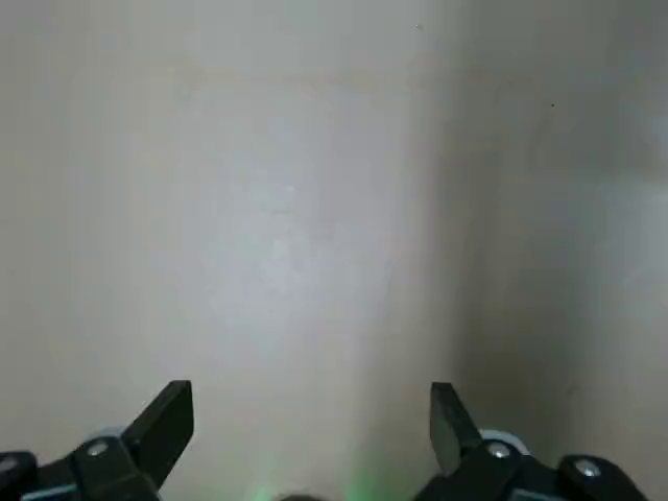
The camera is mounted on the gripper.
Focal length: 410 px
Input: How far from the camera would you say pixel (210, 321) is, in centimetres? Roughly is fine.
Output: 61
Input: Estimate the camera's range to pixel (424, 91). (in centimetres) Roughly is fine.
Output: 50
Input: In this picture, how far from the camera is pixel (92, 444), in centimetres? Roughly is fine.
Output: 10
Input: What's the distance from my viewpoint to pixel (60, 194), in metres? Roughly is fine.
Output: 0.58
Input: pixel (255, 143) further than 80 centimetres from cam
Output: No
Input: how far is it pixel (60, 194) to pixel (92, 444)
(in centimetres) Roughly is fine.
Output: 60
